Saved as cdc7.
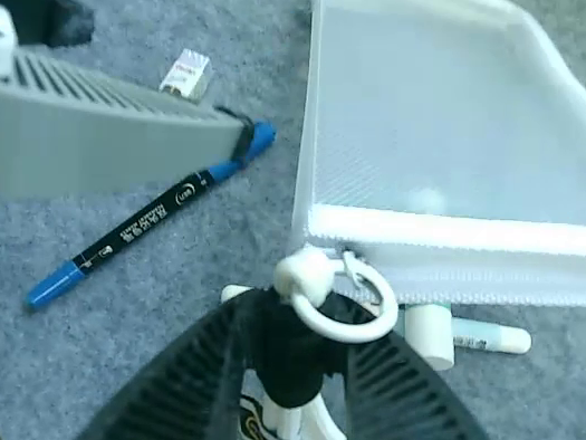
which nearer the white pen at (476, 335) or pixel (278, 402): pixel (278, 402)
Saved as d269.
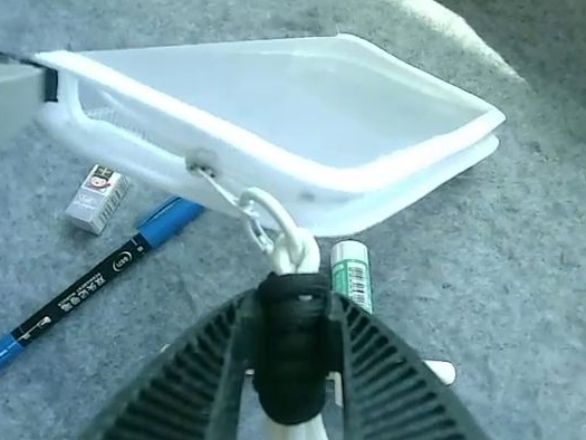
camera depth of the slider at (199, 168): 16.4 centimetres
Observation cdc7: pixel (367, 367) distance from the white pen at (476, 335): 13.9 centimetres
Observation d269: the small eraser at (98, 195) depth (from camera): 27.2 centimetres
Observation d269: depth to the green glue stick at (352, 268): 25.4 centimetres
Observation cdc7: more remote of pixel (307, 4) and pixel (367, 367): pixel (307, 4)
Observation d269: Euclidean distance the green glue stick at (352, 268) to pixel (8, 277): 17.5 centimetres
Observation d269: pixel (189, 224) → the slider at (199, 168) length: 11.9 centimetres
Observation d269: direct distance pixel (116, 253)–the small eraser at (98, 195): 3.5 centimetres
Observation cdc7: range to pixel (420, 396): 8.9 centimetres
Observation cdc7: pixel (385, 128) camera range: 25.1 centimetres
